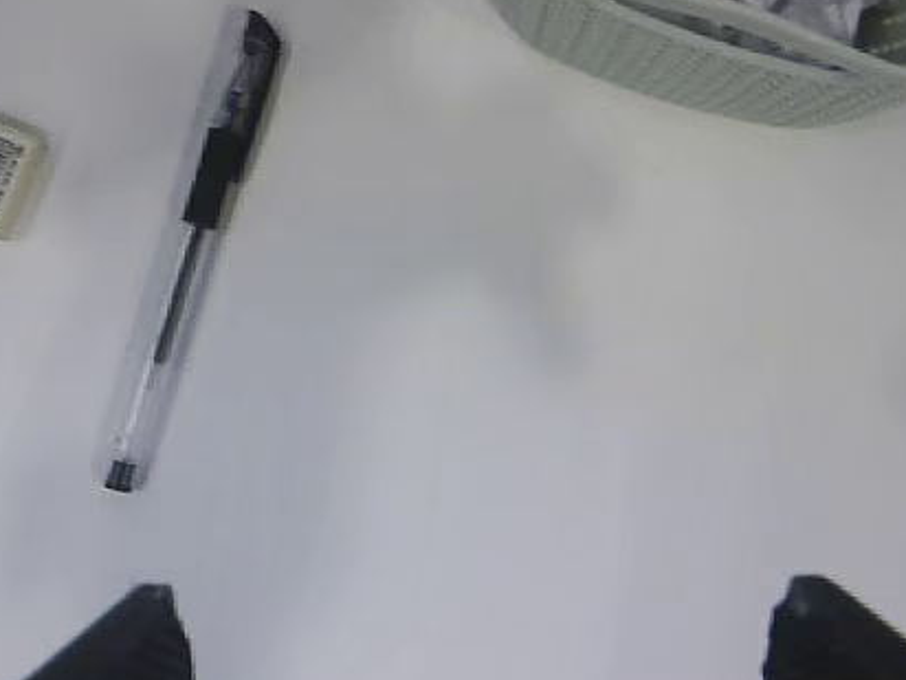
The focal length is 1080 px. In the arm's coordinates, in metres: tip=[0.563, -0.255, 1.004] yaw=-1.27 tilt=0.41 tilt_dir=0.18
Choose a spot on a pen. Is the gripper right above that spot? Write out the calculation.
Pen: pixel (185, 251)
Where the gripper would land: (420, 455)
Error right in the picture ≈ -0.071 m
Error up in the picture ≈ 0.063 m
Picture right, in the arm's axes = (cos(yaw), sin(yaw)) = (cos(-1.27), sin(-1.27)) = (0.296, -0.955)
Picture up, in the arm's axes = (-sin(yaw), cos(yaw)) = (0.955, 0.296)
Move = error right × picture right + error up × picture up = -0.071 × (0.296, -0.955) + 0.063 × (0.955, 0.296) = (0.039, 0.086) m
Target = tip + move = (0.563, -0.255) + (0.039, 0.086) = (0.602, -0.169) m
Distance to move = √(0.039² + 0.086²) = 0.094 m
Lined up (within 0.02 m)? 0.094 ≥ 0.02, so no
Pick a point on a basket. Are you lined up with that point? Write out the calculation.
Basket: pixel (654, 29)
Where the gripper would land: (420, 455)
Error right in the picture ≈ 0.056 m
Error up in the picture ≈ 0.110 m
Picture right, in the arm's axes = (cos(yaw), sin(yaw)) = (cos(-1.27), sin(-1.27)) = (0.296, -0.955)
Picture up, in the arm's axes = (-sin(yaw), cos(yaw)) = (0.955, 0.296)
Move = error right × picture right + error up × picture up = 0.056 × (0.296, -0.955) + 0.110 × (0.955, 0.296) = (0.122, -0.021) m
Target = tip + move = (0.563, -0.255) + (0.122, -0.021) = (0.685, -0.276) m
Distance to move = √(0.122² + (-0.021)²) = 0.124 m
Lined up (within 0.02 m)? 0.124 ≥ 0.02, so no
